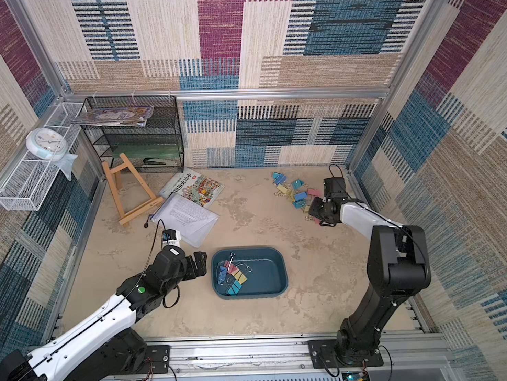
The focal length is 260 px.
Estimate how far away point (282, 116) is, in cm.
106.0
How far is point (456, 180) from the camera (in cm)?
71.8
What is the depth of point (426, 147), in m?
0.82
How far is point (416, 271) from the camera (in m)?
0.50
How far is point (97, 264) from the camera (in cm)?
95.1
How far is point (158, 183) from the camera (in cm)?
118.0
